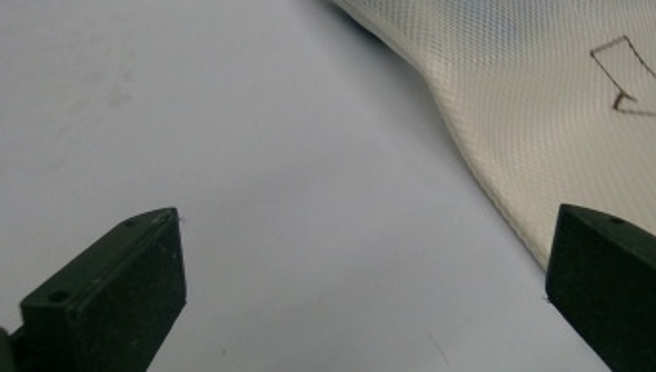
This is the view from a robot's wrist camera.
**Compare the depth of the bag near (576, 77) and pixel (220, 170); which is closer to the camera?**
pixel (220, 170)

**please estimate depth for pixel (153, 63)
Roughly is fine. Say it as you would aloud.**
twenty-six centimetres

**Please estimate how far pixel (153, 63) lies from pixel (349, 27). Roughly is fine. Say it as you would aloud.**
thirteen centimetres

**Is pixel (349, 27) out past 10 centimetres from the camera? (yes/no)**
yes

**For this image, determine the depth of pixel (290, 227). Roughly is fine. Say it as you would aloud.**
nineteen centimetres

